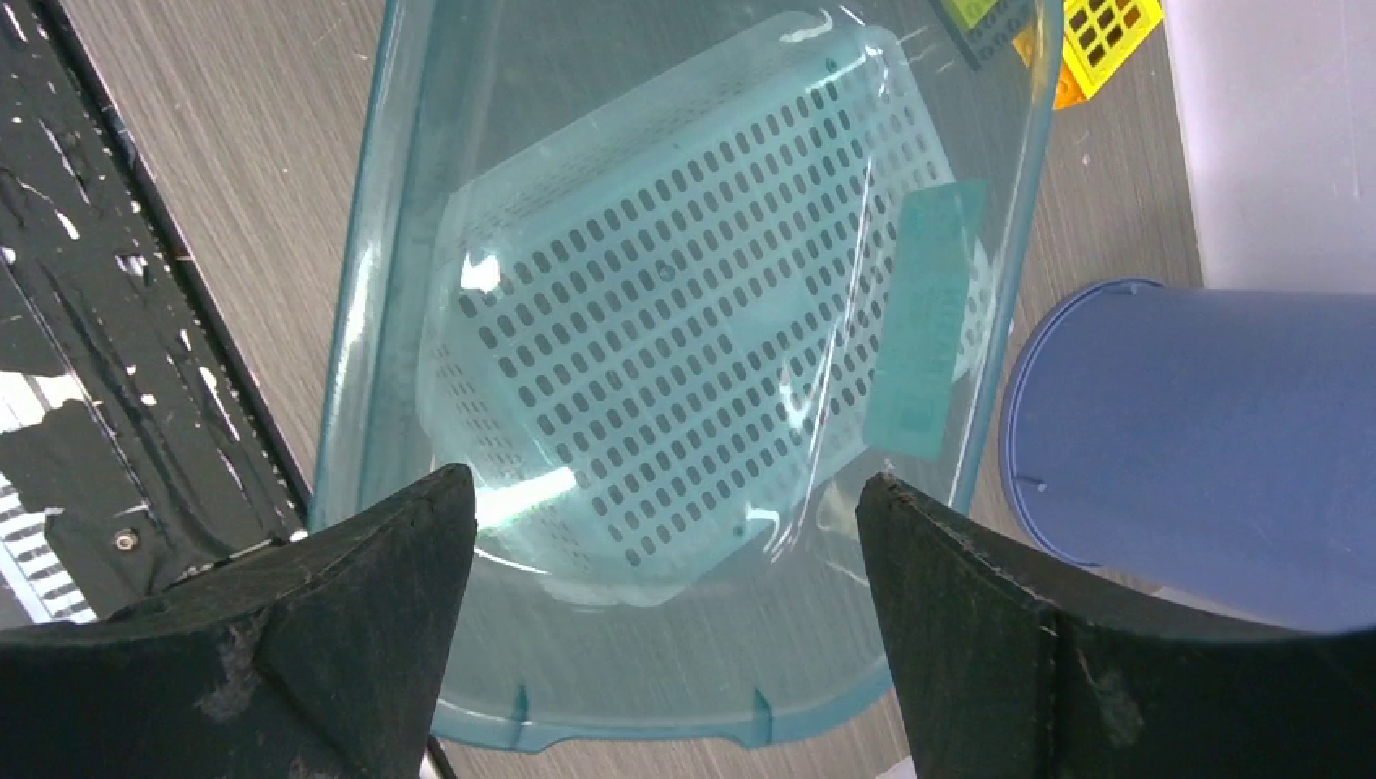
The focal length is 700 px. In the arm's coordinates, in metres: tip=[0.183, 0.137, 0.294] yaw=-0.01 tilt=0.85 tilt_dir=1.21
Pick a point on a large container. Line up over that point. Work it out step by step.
Large container: at (1191, 401)
Where the gripper would land: (525, 402)
Offset right in the image ≈ 0.402 m
Offset up in the image ≈ -0.011 m
Image right, in the arm's axes = (cos(yaw), sin(yaw)) = (cos(-0.01), sin(-0.01)) = (1.000, -0.010)
Image up, in the arm's axes = (-sin(yaw), cos(yaw)) = (0.010, 1.000)
Move = offset right × image right + offset up × image up = 0.402 × (1.000, -0.010) + (-0.011) × (0.010, 1.000) = (0.402, -0.015) m
New position = tip + move = (0.183, 0.137) + (0.402, -0.015) = (0.585, 0.122) m
Length of the move = √(0.402² + (-0.015)²) = 0.402 m
Already lined up (within 0.02 m)? 0.402 ≥ 0.02, so no
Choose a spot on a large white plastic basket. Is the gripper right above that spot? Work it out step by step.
Large white plastic basket: at (666, 250)
Where the gripper would land: (525, 402)
Offset right in the image ≈ 0.066 m
Offset up in the image ≈ 0.070 m
Image right, in the arm's axes = (cos(yaw), sin(yaw)) = (cos(-0.01), sin(-0.01)) = (1.000, -0.010)
Image up, in the arm's axes = (-sin(yaw), cos(yaw)) = (0.010, 1.000)
Move = offset right × image right + offset up × image up = 0.066 × (1.000, -0.010) + 0.070 × (0.010, 1.000) = (0.067, 0.069) m
New position = tip + move = (0.183, 0.137) + (0.067, 0.069) = (0.250, 0.206) m
Length of the move = √(0.067² + 0.069²) = 0.096 m
Lined up (within 0.02 m)? 0.096 ≥ 0.02, so no
